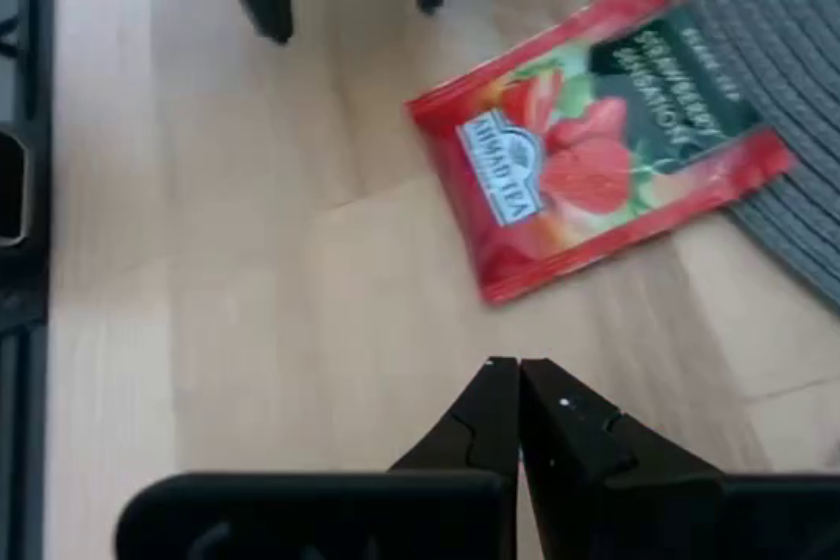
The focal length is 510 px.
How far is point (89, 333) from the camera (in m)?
0.156
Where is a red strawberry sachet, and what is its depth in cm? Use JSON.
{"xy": [598, 137], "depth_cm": 13.3}
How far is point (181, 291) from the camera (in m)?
0.152
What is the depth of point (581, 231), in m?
0.127
